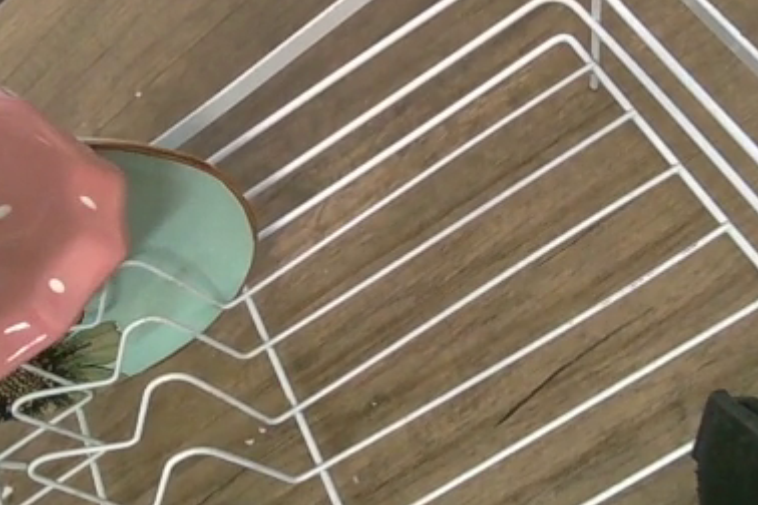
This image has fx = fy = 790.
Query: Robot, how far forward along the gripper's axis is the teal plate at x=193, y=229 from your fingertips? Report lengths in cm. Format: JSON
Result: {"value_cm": 21.1}
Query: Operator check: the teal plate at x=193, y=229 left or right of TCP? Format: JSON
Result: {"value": "left"}
